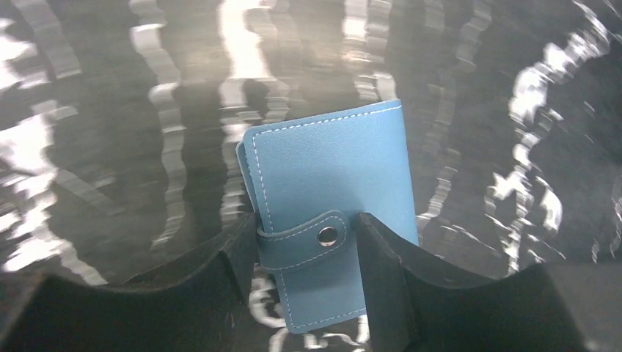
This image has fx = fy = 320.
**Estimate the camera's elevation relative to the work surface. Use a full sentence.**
The lens's height over the work surface is 152 millimetres.

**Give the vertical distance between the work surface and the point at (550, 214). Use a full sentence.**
Relative to the work surface, the height of the point at (550, 214) is 0 millimetres.

